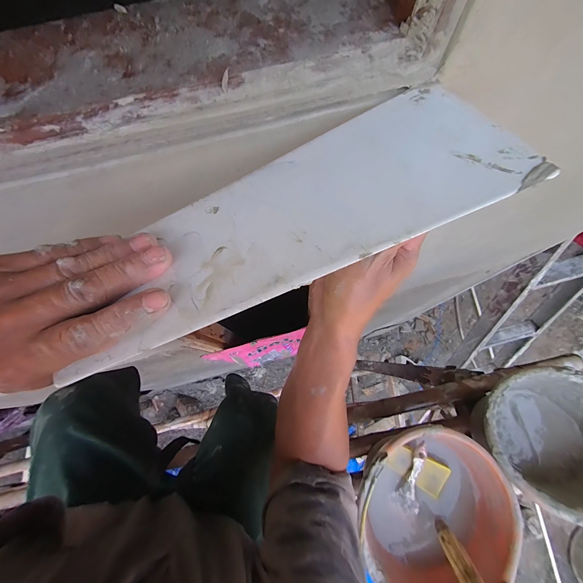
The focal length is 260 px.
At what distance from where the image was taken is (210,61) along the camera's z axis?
171mm

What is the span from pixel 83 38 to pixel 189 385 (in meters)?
2.409

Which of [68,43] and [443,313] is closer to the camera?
[68,43]

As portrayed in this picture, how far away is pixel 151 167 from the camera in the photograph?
199mm

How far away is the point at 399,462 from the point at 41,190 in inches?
27.12

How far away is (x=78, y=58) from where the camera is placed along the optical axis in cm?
17.7

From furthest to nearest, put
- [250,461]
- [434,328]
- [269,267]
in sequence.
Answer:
[434,328], [250,461], [269,267]

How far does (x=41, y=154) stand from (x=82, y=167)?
0.070 ft

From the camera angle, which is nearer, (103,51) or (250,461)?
(103,51)

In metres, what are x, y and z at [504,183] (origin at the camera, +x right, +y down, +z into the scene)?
(0.120, -0.060, 0.147)

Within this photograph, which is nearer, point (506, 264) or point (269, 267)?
point (269, 267)

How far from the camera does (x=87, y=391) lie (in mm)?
446

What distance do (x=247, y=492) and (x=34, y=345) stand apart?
1.049 feet

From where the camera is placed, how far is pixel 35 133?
0.165 metres

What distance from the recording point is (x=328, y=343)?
0.729 feet

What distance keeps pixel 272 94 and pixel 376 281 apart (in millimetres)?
147

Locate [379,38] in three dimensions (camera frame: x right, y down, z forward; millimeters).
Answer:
(58, -167, 173)

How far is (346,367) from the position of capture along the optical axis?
0.234 meters

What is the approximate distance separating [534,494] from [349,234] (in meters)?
0.602

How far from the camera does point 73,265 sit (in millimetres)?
149

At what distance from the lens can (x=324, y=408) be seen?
258mm

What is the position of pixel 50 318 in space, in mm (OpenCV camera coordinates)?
(-125, 14, 136)

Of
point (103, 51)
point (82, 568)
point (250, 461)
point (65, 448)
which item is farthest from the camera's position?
point (65, 448)
